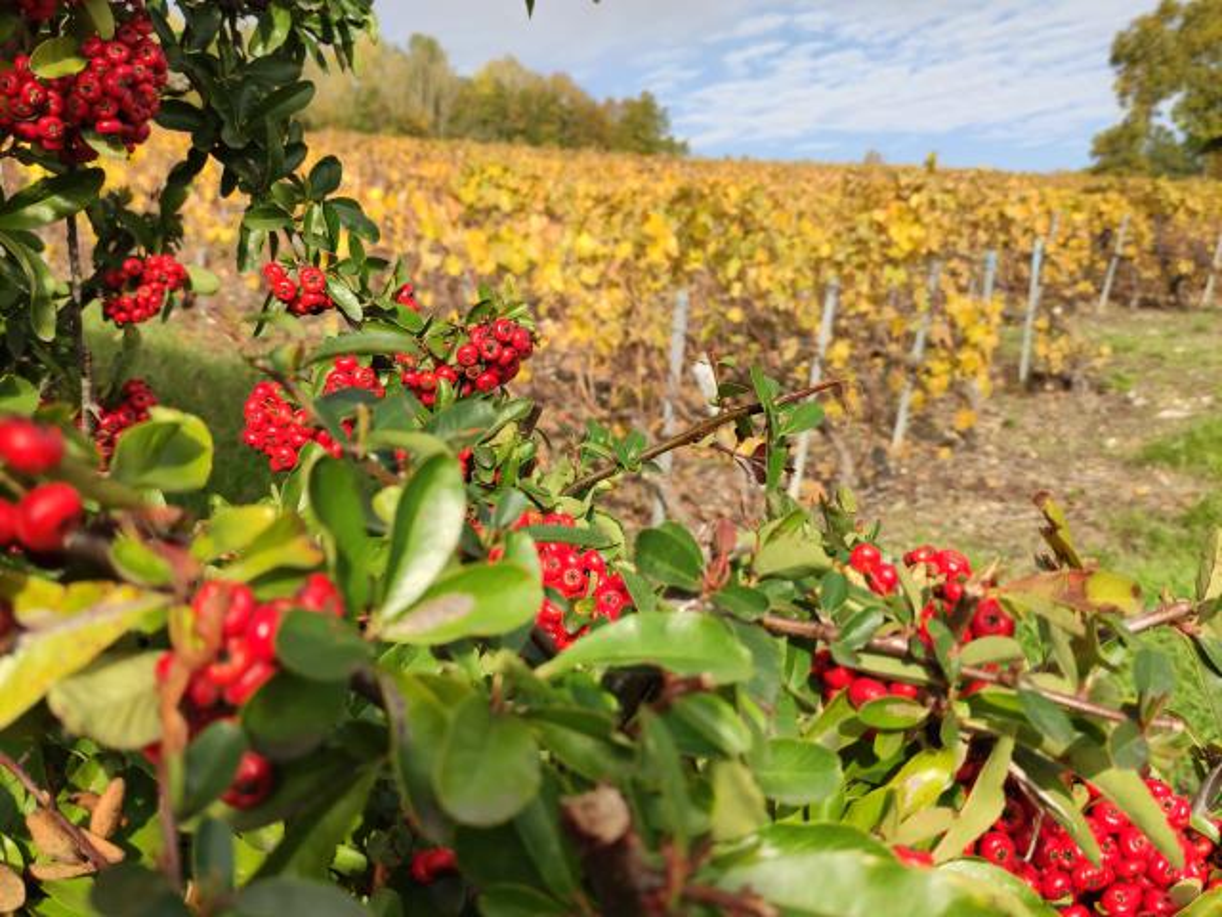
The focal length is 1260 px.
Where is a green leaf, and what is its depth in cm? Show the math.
Location: (661, 648)
Endpoints: (539, 667), (749, 652)
Apparent size = sqrt((749 - 539)**2 + (667 - 652)**2) = 211 px
Real size ~ 3.7 cm
Depth = focal length * real size / apparent size = 1260 * 3.7 / 211 = 22.1 cm
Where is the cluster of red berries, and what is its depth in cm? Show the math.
Location: (239, 663)
Endpoints: (222, 797), (252, 593)
Apparent size = sqrt((252 - 222)**2 + (797 - 593)**2) = 206 px
Real size ~ 3.3 cm
Depth = focal length * real size / apparent size = 1260 * 3.3 / 206 = 20.2 cm
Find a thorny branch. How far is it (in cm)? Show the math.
Location: (701, 432)
Endpoints: (564, 491), (839, 379)
Apparent size = sqrt((839 - 564)**2 + (491 - 379)**2) = 297 px
Real size ~ 9.0 cm
Depth = focal length * real size / apparent size = 1260 * 9.0 / 297 = 38.2 cm
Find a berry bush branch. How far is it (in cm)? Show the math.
Location: (970, 673)
Endpoints: (760, 619), (1180, 730)
Apparent size = sqrt((1180 - 760)**2 + (730 - 619)**2) = 434 px
Real size ~ 9.1 cm
Depth = focal length * real size / apparent size = 1260 * 9.1 / 434 = 26.4 cm
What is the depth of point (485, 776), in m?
0.192
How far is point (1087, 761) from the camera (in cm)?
25.5
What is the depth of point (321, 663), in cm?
18.9
